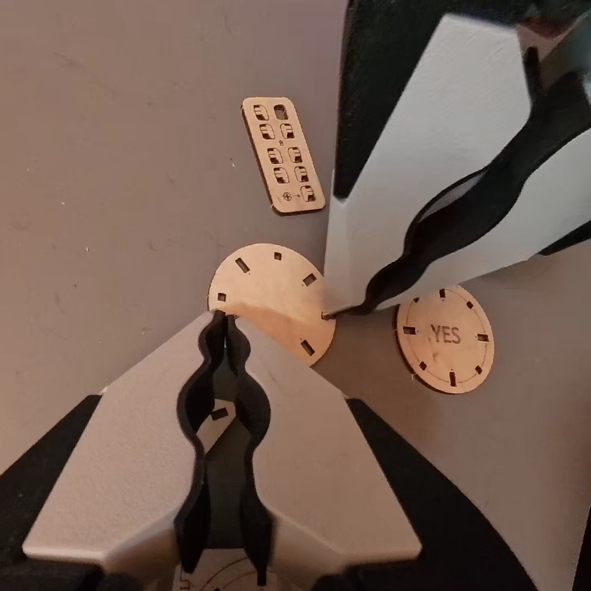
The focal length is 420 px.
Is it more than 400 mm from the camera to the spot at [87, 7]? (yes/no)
no
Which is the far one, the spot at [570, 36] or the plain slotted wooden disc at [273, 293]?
plain slotted wooden disc at [273, 293]
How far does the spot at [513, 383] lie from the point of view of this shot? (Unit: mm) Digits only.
208
